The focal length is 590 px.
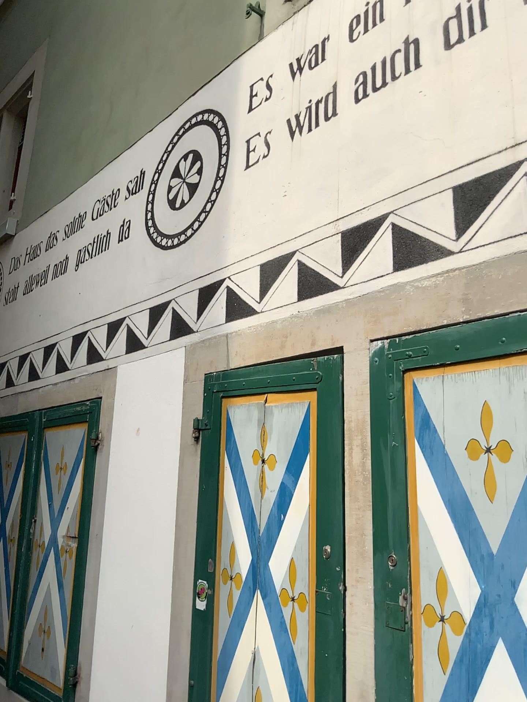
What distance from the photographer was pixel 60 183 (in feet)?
14.3

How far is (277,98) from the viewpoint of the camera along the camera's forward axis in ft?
7.82

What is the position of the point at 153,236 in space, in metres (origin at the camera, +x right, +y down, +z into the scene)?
(-0.55, -0.55, 2.97)

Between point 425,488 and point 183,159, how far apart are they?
202 centimetres

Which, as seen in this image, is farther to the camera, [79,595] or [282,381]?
[79,595]

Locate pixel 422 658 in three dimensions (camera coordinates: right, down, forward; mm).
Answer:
(409, 804, 1495)

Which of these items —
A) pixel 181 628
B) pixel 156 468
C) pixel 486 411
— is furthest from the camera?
pixel 156 468

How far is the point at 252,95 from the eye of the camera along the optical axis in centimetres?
253

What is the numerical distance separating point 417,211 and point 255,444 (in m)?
0.98

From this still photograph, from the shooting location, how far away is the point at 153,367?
2.74 metres

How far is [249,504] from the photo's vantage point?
2.10 m

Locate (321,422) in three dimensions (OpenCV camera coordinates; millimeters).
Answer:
(190, 255, 1894)

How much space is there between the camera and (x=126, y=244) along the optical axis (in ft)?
10.4

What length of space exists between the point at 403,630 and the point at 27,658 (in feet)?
8.21

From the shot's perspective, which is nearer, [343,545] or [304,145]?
[343,545]

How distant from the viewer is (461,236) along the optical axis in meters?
1.62

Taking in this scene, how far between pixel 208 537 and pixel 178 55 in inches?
98.8

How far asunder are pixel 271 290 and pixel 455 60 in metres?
0.95

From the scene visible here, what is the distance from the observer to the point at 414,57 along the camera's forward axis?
6.05 feet

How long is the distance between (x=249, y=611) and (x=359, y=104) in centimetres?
177

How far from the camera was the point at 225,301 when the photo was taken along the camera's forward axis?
94.3 inches

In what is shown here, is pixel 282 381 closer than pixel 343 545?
No

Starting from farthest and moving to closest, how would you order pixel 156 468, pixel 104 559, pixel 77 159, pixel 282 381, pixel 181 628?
pixel 77 159 → pixel 104 559 → pixel 156 468 → pixel 181 628 → pixel 282 381
